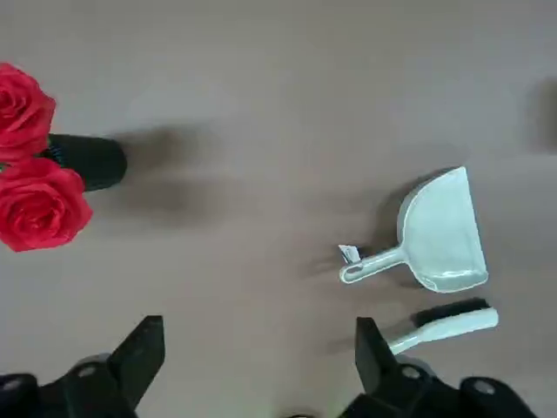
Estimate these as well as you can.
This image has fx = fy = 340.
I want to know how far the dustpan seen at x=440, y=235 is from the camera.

about 0.648 metres

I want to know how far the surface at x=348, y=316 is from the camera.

about 0.689 metres

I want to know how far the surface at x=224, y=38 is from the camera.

about 0.602 metres

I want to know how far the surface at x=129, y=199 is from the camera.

about 0.655 metres

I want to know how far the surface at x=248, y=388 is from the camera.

about 0.720 metres

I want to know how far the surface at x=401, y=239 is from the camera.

about 0.635 metres

